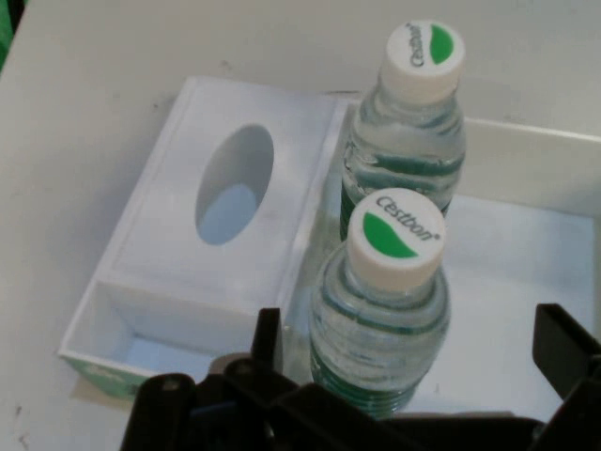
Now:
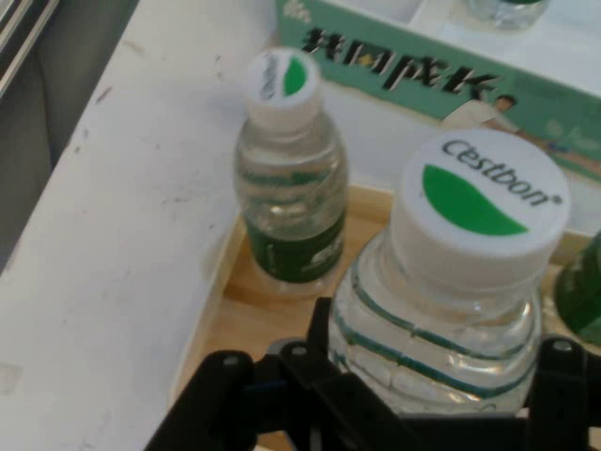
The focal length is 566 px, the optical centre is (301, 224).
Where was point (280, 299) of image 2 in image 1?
out of view
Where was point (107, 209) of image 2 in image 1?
out of view
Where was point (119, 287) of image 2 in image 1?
out of view
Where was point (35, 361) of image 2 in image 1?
out of view
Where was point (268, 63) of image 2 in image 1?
moved
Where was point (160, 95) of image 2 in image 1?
out of view
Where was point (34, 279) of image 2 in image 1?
out of view
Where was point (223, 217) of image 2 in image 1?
out of view
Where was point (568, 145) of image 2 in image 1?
out of view
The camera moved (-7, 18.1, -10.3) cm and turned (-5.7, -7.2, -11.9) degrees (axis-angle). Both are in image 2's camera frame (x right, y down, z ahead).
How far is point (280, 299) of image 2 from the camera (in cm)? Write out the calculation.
Match in image 1: out of view, so can't triangulate
Depth ≈ 36.8 cm
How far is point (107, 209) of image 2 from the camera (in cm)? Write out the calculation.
Match in image 1: out of view, so can't triangulate
Depth ≈ 41.6 cm
